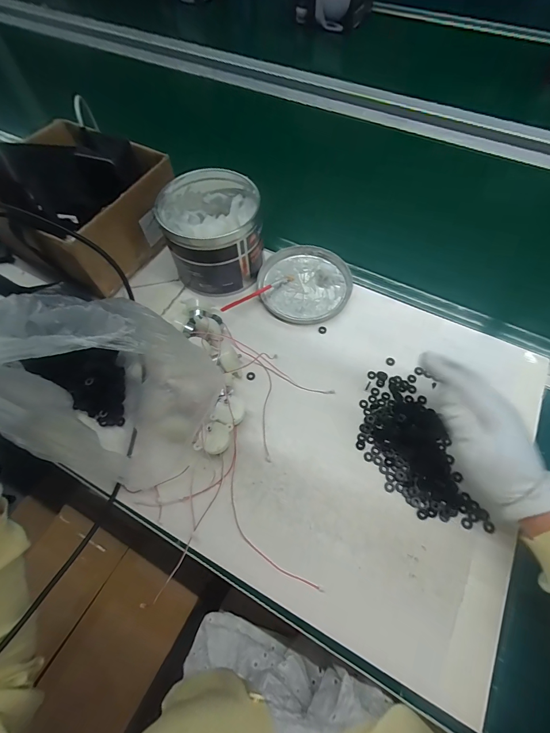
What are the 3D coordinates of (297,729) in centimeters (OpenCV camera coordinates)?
(1.5, 25.3, 23.2)

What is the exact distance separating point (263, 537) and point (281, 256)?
37.2cm

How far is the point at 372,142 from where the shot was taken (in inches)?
31.22

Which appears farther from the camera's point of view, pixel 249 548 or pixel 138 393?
pixel 138 393

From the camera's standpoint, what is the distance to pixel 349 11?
817mm

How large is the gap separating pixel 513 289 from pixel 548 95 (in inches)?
16.52

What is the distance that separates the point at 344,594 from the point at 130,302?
12.68 inches

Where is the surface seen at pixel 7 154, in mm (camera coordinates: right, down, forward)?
(-336, -267, 420)

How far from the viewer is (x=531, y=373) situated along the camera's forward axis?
40.2cm

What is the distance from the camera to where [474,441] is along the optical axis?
0.282 metres

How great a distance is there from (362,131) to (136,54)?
0.584 m

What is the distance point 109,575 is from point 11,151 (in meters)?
0.605

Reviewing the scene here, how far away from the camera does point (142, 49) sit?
82.7cm

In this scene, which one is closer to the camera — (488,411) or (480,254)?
(488,411)

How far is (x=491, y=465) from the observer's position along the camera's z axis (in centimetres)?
28.1

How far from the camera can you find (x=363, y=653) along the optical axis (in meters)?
0.285

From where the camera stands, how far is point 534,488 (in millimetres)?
278

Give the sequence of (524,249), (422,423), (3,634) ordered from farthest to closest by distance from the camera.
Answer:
1. (524,249)
2. (422,423)
3. (3,634)

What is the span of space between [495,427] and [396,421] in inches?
4.15

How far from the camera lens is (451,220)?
2.771ft

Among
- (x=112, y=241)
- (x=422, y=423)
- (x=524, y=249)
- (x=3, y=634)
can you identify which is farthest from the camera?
(x=524, y=249)

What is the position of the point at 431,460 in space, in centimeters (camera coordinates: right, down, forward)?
(16.8, 10.1, 35.8)

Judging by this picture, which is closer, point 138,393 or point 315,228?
point 138,393
